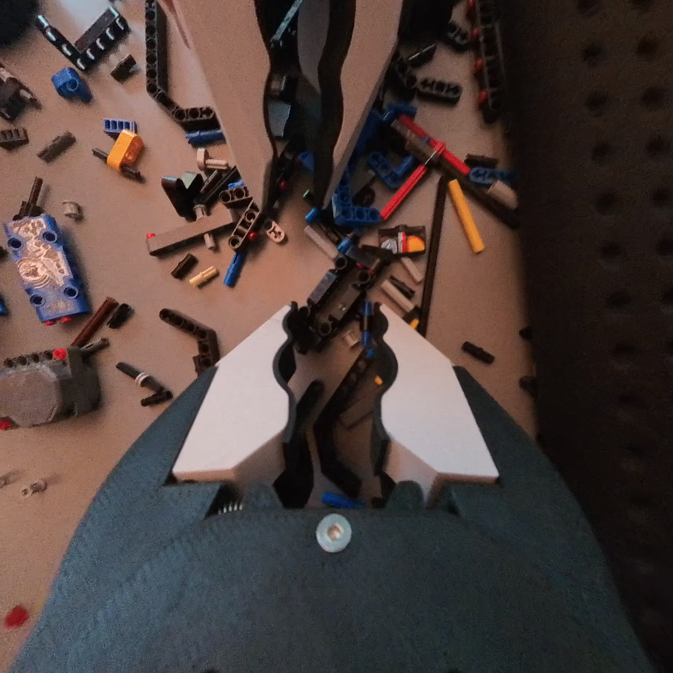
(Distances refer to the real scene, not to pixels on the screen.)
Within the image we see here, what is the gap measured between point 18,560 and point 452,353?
286 mm

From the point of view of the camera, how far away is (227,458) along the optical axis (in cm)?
6.5

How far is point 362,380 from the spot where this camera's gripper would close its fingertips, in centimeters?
4.2

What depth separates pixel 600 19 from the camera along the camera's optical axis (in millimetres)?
123

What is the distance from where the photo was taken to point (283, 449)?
0.070 m

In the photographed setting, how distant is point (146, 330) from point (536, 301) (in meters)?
0.211

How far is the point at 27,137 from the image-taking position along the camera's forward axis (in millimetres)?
172

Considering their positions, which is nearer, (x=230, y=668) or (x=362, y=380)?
(x=230, y=668)

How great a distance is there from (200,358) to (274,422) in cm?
10.1

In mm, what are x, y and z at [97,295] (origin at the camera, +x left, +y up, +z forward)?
(143, 24, 168)

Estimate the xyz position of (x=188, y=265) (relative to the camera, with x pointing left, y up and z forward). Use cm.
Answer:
(8.4, 4.0, 16.1)

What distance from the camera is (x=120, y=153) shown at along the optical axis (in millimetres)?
159

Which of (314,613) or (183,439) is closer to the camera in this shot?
(314,613)

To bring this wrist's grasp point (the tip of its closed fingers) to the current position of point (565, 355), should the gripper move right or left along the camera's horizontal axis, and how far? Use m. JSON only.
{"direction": "right", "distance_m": 0.104}

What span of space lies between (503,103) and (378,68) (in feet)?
0.279

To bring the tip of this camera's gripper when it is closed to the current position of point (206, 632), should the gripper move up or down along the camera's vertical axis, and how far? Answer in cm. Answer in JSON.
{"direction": "down", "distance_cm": 5.6}

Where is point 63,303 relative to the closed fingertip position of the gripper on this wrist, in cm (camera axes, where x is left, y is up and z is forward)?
(15.5, 0.3, 0.8)

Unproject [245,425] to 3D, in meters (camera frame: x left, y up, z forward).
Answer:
(0.024, -0.023, 0.073)

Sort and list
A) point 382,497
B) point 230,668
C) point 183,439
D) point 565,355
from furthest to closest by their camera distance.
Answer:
point 382,497 > point 565,355 > point 183,439 > point 230,668

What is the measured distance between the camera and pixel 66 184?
170 millimetres

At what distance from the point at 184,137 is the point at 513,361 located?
22.3cm

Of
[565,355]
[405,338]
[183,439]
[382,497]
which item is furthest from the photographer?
[382,497]

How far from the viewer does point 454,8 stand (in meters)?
0.150

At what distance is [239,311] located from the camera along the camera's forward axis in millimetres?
162

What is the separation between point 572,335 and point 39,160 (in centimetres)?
30.9

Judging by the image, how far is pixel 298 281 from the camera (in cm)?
15.9

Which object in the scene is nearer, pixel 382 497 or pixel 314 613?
pixel 314 613
